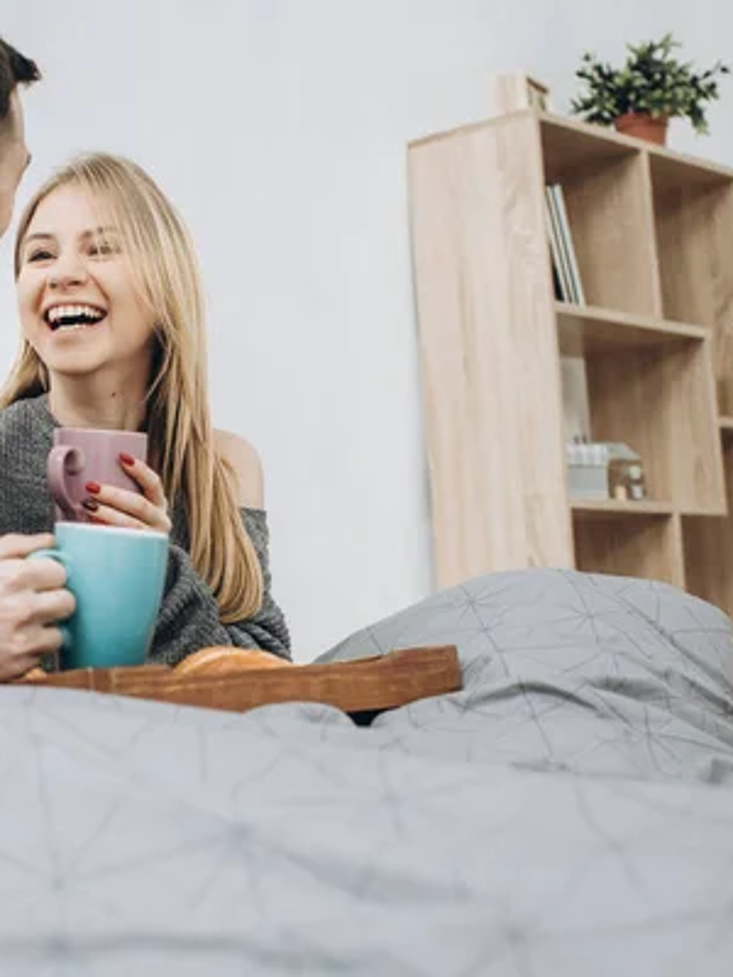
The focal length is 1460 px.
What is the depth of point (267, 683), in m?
0.995
